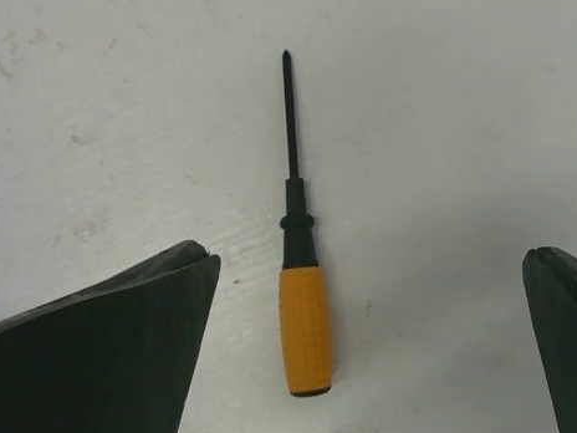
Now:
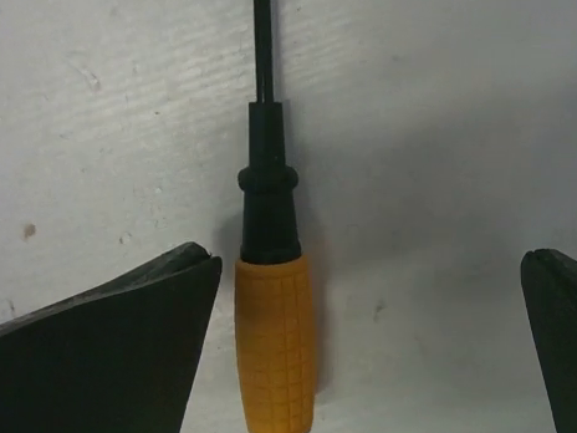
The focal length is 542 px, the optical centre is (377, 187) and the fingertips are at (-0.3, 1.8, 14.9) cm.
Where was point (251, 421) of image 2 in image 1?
[289, 376]
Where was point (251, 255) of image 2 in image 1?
[288, 265]
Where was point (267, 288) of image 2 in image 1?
[296, 281]
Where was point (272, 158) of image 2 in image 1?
[298, 208]
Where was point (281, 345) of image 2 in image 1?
[309, 317]
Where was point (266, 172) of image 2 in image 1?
[295, 215]
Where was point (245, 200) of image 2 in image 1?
[284, 235]
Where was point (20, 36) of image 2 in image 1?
[154, 158]
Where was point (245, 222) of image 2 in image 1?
[284, 247]
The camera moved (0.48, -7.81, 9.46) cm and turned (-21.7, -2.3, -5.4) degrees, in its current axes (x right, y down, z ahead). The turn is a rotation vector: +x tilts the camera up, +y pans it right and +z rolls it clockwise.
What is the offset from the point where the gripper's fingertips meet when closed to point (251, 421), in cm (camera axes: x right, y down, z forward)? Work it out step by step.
In image 1: (289, 376)
Lens distortion: small
With the camera's turn undone = (289, 376) rotated by (21.7, 2.3, 5.4) degrees = (308, 156)
Disparity in y = 156 − 421 = -265 px
Pixels from centre = 156 − 187 = -31 px
Depth = (focal length × move down − pixels from centre × move ahead) ÷ disparity = (542 × (-7.81) − (-31) × 9.46) ÷ (-265) = (-4233.02 − (-293.26)) ÷ (-265) = -3939.76 ÷ (-265) = 14.9 cm
Right of the camera = (x − centre x) × depth ÷ focal length = (251 − 377) × 14.9 ÷ 542 = -3.5 cm
Down from the camera = (y − centre y) × depth ÷ focal length = (421 − 187) × 14.9 ÷ 542 = 6.4 cm
From the fingertips = (right, down, depth) − fingertips = (-3.5, 6.4, 14.9) − (-0.3, 1.8, 14.9) = (-3.2, 4.6, 0.0) cm
Between the fingers? no
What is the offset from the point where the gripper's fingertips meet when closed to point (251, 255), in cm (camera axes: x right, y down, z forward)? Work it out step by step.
In image 1: (288, 265)
Lens distortion: small
With the camera's turn undone = (288, 265) rotated by (21.7, 2.3, 5.4) degrees = (312, 49)
Disparity in y = 49 − 255 = -206 px
Pixels from centre = 49 − 187 = -138 px
Depth = (focal length × move down − pixels from centre × move ahead) ÷ disparity = (542 × (-7.81) − (-138) × 9.46) ÷ (-206) = (-4233.02 − (-1305.48)) ÷ (-206) = -2927.54 ÷ (-206) = 14.2 cm
Right of the camera = (x − centre x) × depth ÷ focal length = (251 − 377) × 14.2 ÷ 542 = -3.3 cm
Down from the camera = (y − centre y) × depth ÷ focal length = (255 − 187) × 14.2 ÷ 542 = 1.8 cm
From the fingertips = (right, down, depth) − fingertips = (-3.3, 1.8, 14.2) − (-0.3, 1.8, 14.9) = (-3.0, 0.0, -0.7) cm
Between the fingers? maybe
